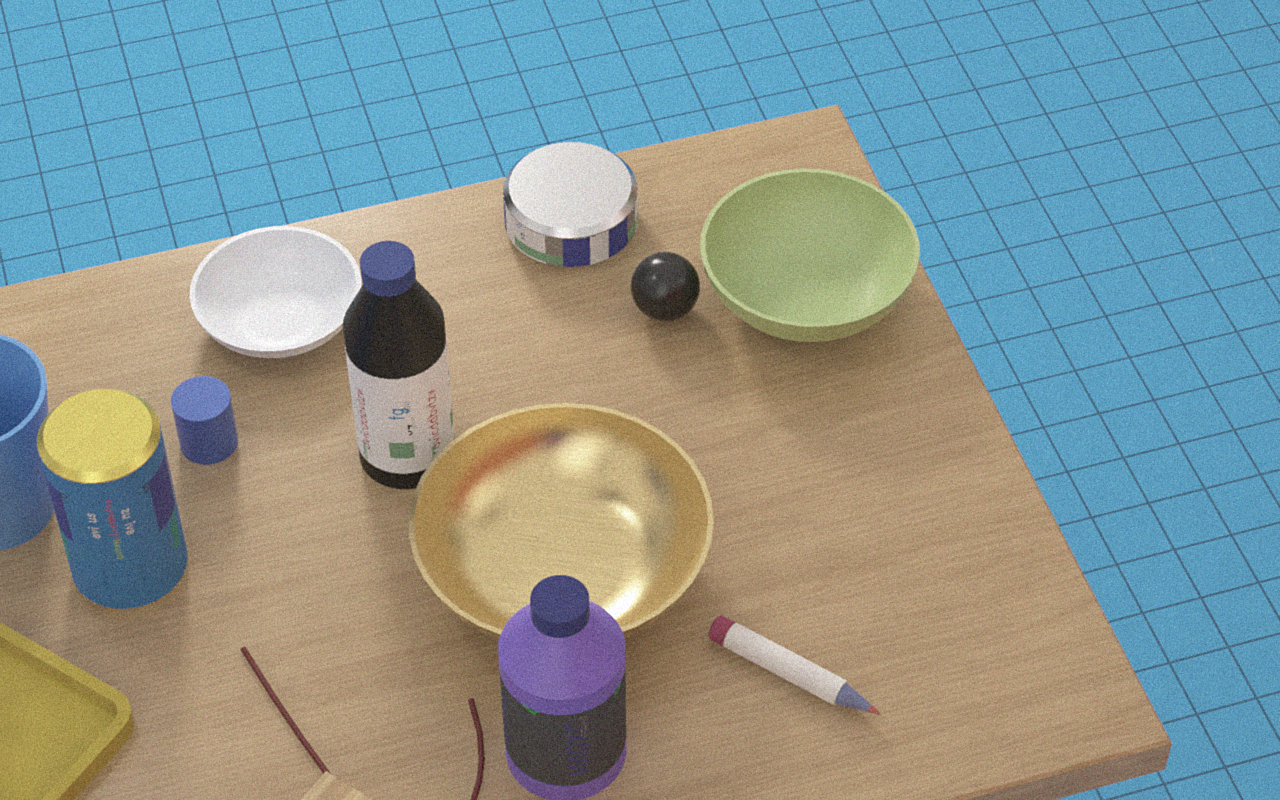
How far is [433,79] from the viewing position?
2698mm

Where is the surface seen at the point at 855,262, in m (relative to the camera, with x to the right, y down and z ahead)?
(0.135, -0.086, 1.685)

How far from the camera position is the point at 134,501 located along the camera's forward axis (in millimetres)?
1449

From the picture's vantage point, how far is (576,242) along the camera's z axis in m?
1.67

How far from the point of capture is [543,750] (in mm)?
1401

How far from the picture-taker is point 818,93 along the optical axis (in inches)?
105.63

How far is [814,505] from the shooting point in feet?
5.14

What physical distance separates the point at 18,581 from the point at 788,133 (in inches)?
22.90

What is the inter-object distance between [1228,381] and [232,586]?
1.19 m

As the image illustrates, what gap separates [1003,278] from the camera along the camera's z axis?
251.7 cm

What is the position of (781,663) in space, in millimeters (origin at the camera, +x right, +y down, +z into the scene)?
(78, 145, 1477)

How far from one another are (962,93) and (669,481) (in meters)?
1.23

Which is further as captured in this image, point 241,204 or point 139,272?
point 241,204

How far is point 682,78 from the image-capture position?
269.8 centimetres

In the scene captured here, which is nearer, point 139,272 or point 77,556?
point 77,556

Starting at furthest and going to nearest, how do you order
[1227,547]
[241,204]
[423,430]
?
1. [241,204]
2. [1227,547]
3. [423,430]

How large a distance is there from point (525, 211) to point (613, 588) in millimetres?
276
